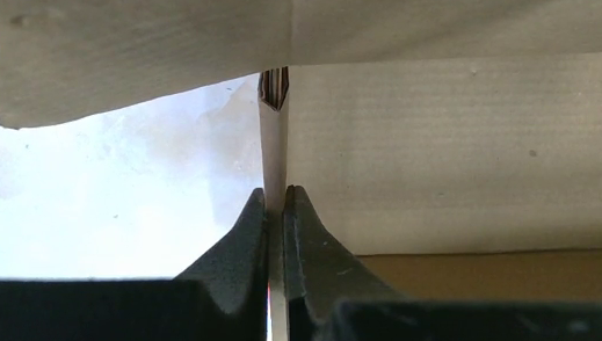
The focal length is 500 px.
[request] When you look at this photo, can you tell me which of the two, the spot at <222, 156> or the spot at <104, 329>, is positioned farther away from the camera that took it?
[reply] The spot at <222, 156>.
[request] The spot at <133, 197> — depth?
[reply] About 0.183 m.
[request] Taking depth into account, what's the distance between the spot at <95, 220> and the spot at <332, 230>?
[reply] About 0.089 m.
